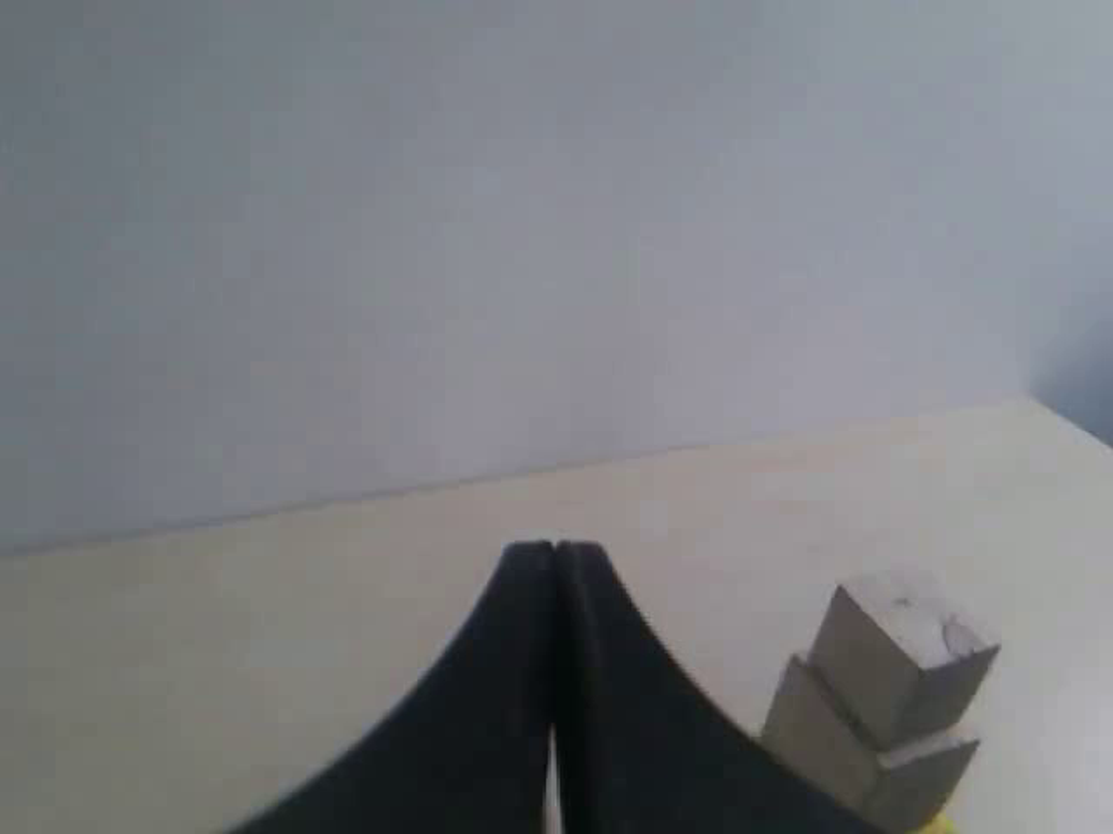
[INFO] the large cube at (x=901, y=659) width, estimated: 2.3in
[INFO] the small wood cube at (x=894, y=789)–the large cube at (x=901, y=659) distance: 2.2in
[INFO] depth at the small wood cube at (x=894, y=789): 11.2in
